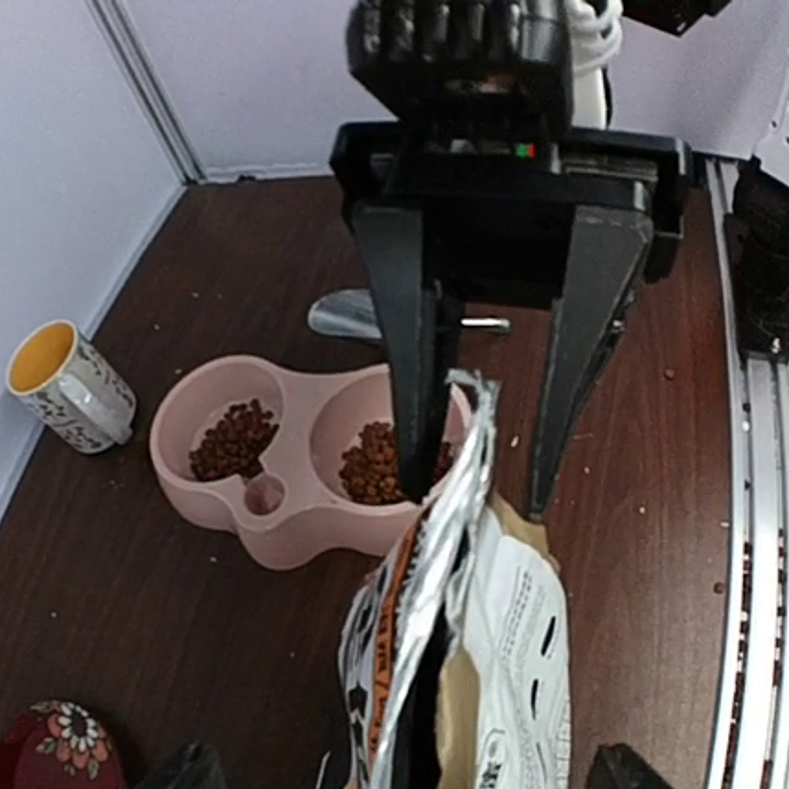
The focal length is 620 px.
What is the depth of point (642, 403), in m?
0.50
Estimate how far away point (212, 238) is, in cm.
73.1
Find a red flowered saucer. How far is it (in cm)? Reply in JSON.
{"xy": [57, 782], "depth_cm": 42.5}
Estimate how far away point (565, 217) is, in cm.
14.9
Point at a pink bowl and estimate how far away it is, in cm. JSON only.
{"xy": [295, 514], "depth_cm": 45.5}
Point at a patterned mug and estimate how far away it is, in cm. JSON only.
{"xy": [57, 376], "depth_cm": 49.1}
